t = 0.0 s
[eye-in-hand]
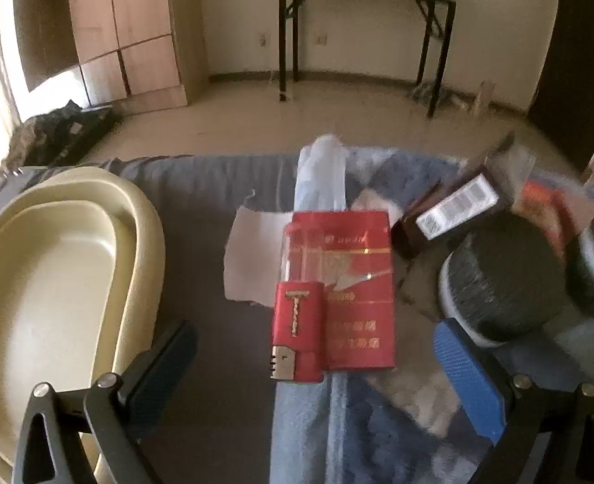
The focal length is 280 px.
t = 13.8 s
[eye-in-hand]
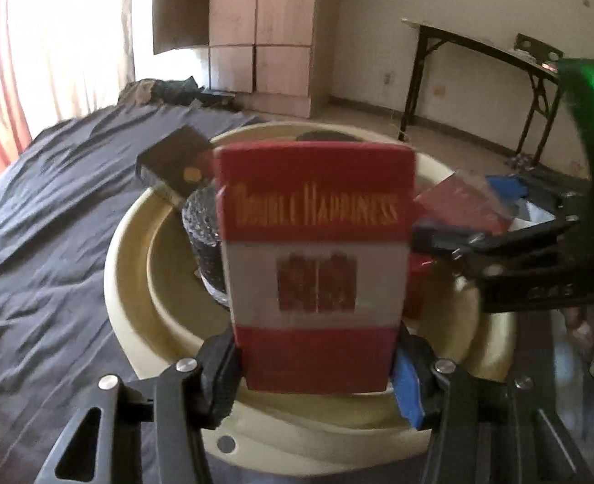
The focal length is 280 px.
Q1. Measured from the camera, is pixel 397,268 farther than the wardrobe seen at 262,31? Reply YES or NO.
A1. NO.

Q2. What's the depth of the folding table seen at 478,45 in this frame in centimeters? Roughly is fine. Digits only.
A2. 100

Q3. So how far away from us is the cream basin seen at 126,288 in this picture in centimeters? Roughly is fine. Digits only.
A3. 13

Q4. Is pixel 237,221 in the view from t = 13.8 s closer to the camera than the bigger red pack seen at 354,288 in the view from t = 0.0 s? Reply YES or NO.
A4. YES.

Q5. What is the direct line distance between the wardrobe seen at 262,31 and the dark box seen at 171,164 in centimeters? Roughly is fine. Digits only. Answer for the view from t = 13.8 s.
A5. 168

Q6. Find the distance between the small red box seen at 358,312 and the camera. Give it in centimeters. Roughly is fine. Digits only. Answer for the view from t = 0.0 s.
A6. 12

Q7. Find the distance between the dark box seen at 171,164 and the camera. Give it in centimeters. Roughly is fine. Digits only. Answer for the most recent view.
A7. 17

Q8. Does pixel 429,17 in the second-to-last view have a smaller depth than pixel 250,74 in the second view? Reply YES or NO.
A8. YES.

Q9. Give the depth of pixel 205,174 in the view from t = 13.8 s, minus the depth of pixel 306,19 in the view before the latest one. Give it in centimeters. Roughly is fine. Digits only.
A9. -117

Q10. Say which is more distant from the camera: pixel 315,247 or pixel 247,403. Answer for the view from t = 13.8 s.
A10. pixel 247,403

